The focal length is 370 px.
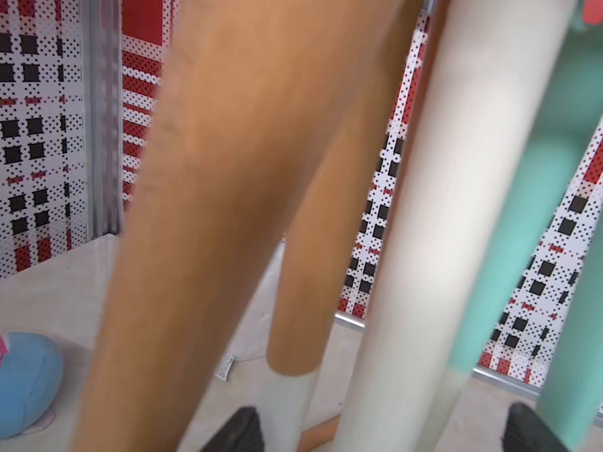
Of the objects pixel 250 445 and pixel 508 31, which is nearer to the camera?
pixel 508 31

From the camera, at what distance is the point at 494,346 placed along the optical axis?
0.572 meters

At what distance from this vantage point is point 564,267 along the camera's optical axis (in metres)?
0.480

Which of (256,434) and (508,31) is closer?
(508,31)

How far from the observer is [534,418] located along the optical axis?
0.079 m

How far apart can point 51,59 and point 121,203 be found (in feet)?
0.776

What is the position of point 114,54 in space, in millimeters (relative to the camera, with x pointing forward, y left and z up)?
(639, 277, 249)

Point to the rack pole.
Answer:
[465,172]

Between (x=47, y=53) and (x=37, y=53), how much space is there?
1.2 cm

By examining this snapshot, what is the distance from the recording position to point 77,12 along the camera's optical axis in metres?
0.601

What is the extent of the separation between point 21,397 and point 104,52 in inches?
17.81

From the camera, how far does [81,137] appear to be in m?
0.678

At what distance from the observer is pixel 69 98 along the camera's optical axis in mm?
640

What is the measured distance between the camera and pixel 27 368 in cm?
39.2

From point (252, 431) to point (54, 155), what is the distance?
675 mm

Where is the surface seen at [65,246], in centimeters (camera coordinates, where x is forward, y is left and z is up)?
(73.0, 38.4, -3.0)

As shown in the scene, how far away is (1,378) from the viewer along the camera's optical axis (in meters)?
0.378

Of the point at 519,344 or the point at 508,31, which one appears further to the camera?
the point at 519,344
